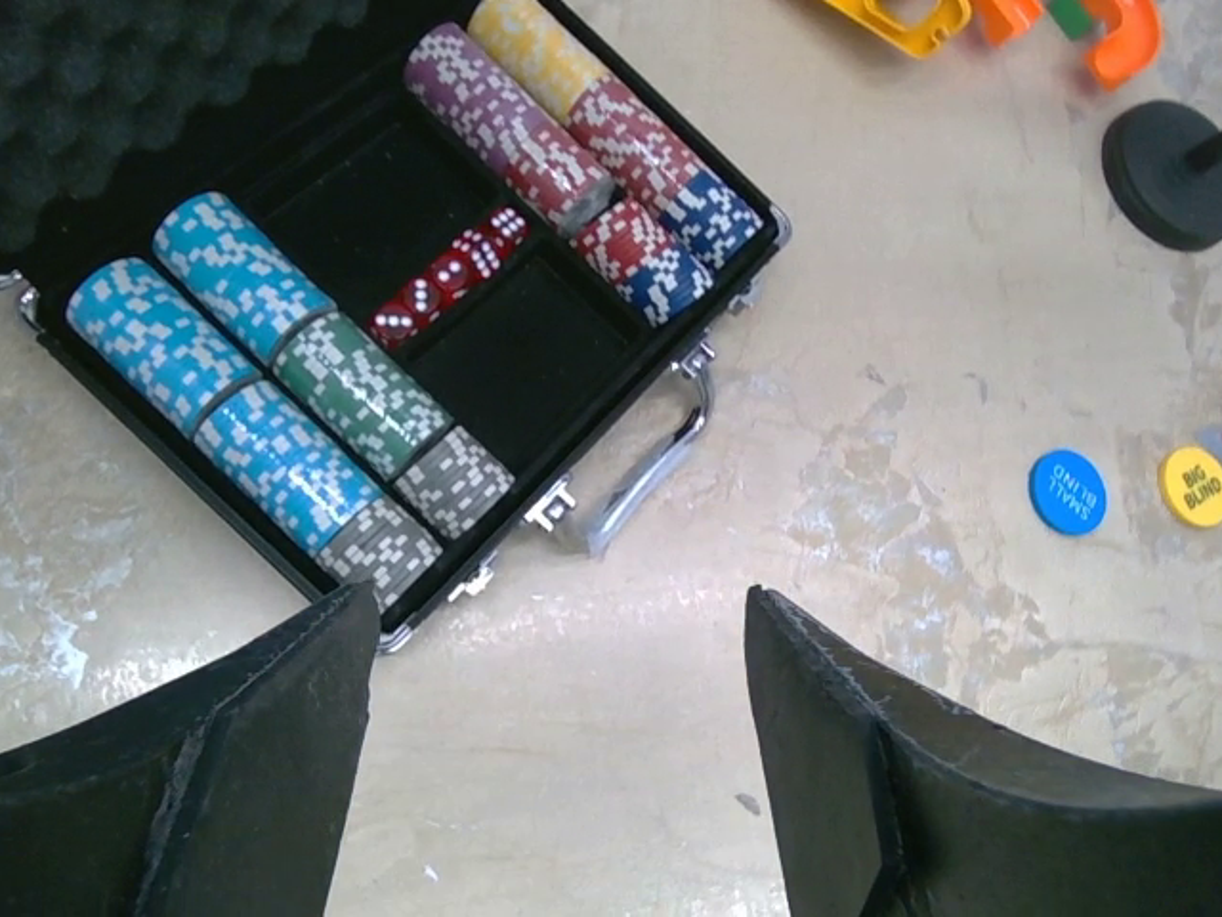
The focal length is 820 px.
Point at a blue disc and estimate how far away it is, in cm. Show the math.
Position in the image: (1066, 482)
Edges: (1048, 453), (1088, 532)
Apparent size = √((1088 − 1048)² + (532 − 453)²) = 89 px
True size ≈ 5.0 cm
Depth = focal length × true size ÷ apparent size = 820 × 5.0 ÷ 89 = 46.1 cm
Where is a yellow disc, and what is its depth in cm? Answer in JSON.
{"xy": [1196, 488], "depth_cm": 49.7}
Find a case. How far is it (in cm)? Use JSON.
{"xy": [37, 119], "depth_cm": 28.8}
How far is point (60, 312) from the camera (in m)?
0.323
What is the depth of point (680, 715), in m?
0.386
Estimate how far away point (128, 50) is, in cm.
29.7
